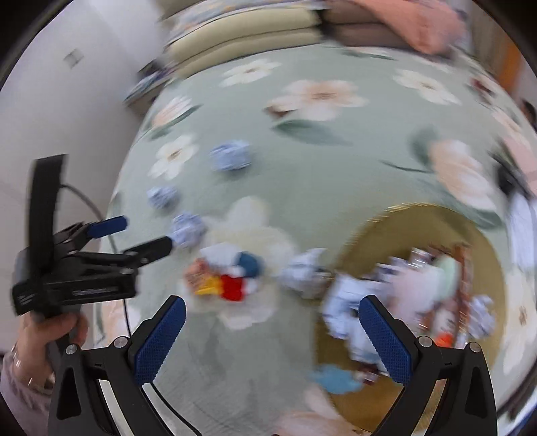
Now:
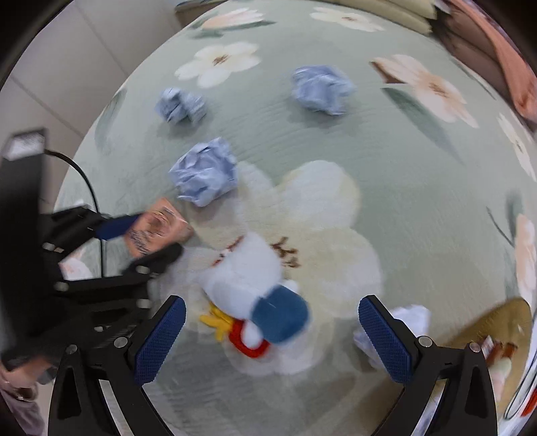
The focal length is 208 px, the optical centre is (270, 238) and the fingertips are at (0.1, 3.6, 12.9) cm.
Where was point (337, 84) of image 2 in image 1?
[233, 151]
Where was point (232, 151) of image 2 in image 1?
[196, 212]
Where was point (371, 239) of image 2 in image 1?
[281, 226]
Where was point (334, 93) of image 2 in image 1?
[235, 156]
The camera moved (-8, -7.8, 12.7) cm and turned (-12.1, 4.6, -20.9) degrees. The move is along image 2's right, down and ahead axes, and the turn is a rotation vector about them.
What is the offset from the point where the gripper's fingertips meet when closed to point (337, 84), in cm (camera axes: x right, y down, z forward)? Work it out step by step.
In image 1: (233, 151)
Lens distortion: too large to triangulate
Depth ≈ 15.1 cm
Right of the camera ≈ 6.4 cm
Down from the camera ≈ -14.8 cm
Offset = (right, down, depth) - fingertips = (6.4, -14.8, 15.1) - (0.1, 3.6, 12.9) = (6.3, -18.4, 2.2) cm
Would the fingertips close on that exact spot? no
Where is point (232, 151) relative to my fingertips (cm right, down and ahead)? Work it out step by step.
In image 1: (196, 212)
Lens distortion: too large to triangulate
Depth ≈ 19.1 cm
Right of the camera ≈ -3.8 cm
Down from the camera ≈ -8.6 cm
Offset = (right, down, depth) - fingertips = (-3.8, -8.6, 19.1) - (0.1, 3.6, 12.9) = (-3.9, -12.2, 6.2) cm
Would the fingertips close on that exact spot? no
